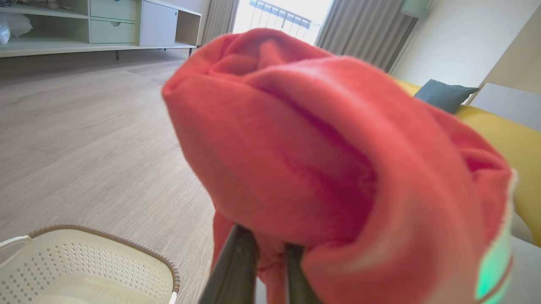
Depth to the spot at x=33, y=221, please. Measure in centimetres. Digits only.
50.9

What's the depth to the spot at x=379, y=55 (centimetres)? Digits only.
326.4

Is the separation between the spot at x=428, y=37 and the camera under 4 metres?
Yes

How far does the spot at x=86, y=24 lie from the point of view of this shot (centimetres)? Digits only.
115.9

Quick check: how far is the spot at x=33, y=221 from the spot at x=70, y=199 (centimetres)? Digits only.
9.7

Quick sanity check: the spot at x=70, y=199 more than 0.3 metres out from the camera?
Yes

